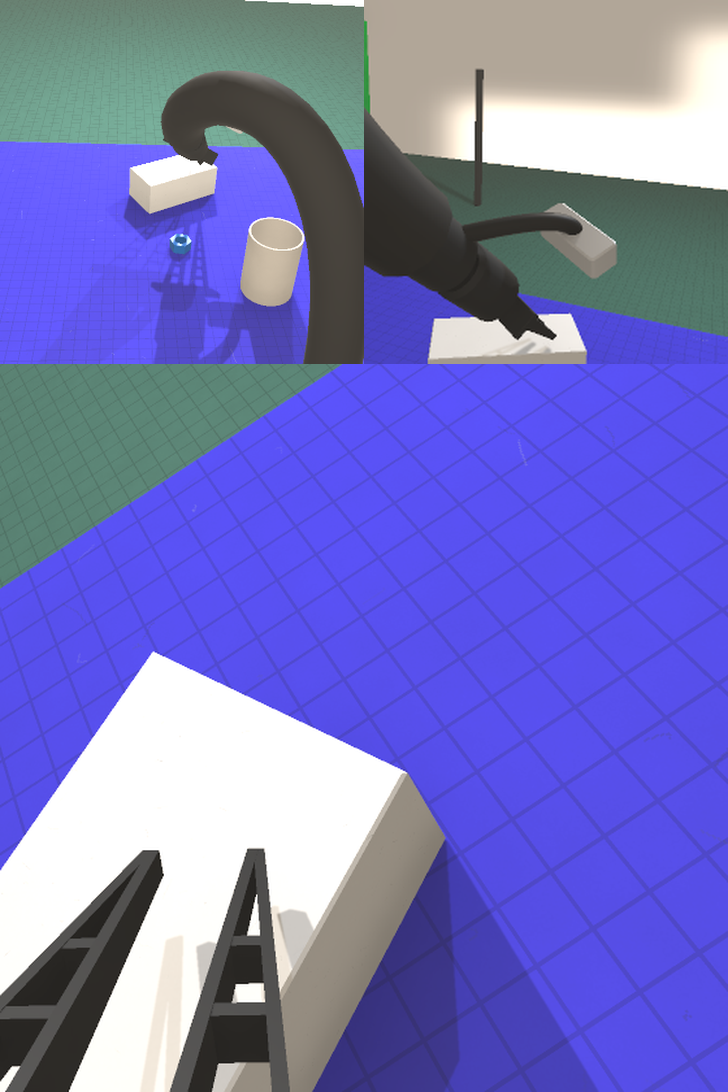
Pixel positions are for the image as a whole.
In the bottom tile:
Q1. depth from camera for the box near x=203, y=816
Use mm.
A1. Approximately 135 mm

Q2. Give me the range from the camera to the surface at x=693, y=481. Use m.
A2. Approximately 0.206 m

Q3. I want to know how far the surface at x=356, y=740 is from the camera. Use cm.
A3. Approximately 20.1 cm

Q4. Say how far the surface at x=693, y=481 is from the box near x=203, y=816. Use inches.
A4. Approximately 7.4 in

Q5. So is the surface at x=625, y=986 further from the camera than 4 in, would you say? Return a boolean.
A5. True

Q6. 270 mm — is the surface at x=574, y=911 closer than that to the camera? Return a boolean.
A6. True

